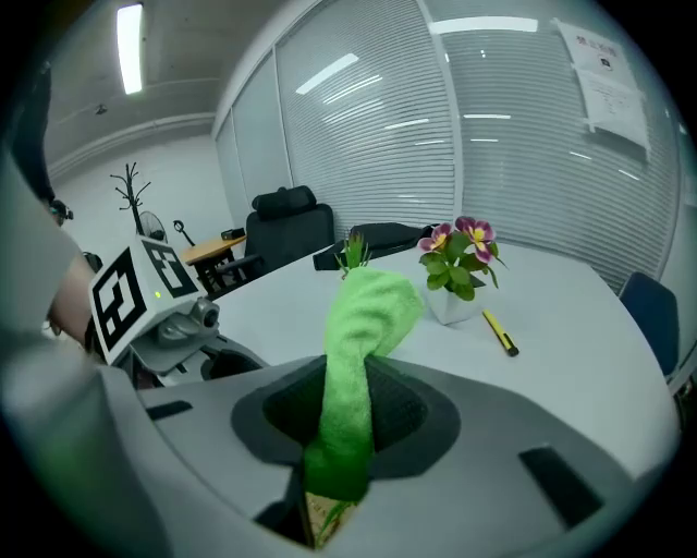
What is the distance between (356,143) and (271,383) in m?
0.956

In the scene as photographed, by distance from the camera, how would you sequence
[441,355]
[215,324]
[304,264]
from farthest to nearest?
[304,264]
[441,355]
[215,324]

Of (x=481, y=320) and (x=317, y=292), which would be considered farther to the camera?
(x=317, y=292)

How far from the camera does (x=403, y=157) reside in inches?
23.68

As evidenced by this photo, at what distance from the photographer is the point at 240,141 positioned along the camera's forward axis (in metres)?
1.358

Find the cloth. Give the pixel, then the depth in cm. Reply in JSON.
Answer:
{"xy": [354, 359], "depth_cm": 9.5}

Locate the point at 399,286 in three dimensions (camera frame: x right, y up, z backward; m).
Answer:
(0.038, -0.008, -0.121)

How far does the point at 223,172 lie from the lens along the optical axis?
2.011 meters

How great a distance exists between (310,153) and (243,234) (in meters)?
0.985

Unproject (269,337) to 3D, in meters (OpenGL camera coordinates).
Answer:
(-0.129, -0.101, -0.246)

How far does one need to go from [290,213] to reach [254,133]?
1140 mm

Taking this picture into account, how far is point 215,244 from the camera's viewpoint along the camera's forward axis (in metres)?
1.275

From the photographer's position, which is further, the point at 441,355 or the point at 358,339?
the point at 441,355

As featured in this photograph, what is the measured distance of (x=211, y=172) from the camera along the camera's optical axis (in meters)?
2.020

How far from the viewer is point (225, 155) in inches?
68.54

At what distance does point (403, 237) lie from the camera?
1.864ft

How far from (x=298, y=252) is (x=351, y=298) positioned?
2.871ft

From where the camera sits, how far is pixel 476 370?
15.1cm
